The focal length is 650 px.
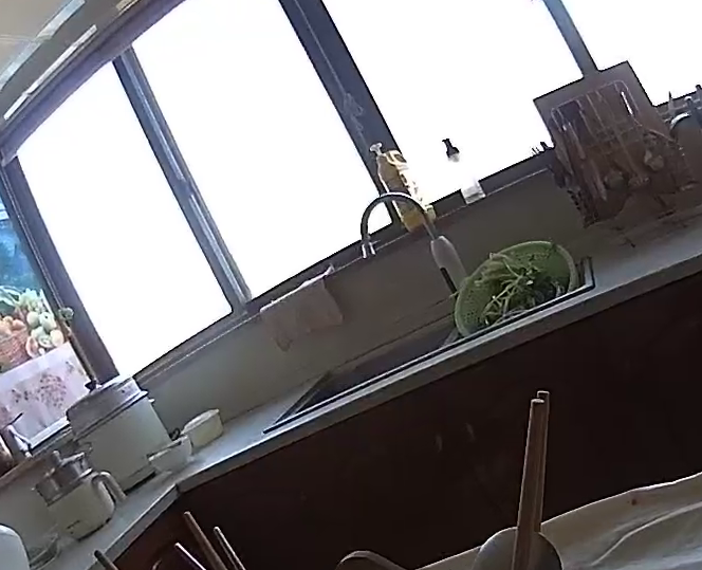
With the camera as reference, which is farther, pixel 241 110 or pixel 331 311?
pixel 241 110

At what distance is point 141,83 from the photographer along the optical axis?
2209mm

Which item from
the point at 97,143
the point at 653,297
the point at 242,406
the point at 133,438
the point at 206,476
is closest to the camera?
the point at 653,297

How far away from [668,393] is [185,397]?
1568 millimetres

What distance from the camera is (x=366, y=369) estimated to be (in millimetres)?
1720

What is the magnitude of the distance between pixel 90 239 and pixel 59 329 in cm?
35.4

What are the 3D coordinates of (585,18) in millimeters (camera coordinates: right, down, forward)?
(629, -813, 1715)

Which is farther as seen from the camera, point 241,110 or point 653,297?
point 241,110

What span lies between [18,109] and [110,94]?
466 millimetres

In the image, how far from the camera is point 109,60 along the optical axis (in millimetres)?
2196

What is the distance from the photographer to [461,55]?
6.078ft

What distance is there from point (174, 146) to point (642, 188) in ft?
5.05

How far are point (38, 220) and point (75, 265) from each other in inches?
10.13

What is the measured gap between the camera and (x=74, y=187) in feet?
7.78

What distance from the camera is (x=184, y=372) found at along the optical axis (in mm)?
2139

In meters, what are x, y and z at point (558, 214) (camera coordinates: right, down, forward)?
(0.527, -0.197, 1.632)

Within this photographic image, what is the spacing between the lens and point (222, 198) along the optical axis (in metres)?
2.20

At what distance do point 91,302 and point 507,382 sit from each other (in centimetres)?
180.6

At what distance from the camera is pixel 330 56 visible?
197.5cm

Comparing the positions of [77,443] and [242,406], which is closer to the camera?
[77,443]

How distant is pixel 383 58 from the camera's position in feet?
6.34

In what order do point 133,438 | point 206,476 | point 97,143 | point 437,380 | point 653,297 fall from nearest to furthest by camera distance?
point 653,297, point 437,380, point 206,476, point 133,438, point 97,143

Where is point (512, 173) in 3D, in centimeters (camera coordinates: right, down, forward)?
(43.3, -31.9, 176.5)
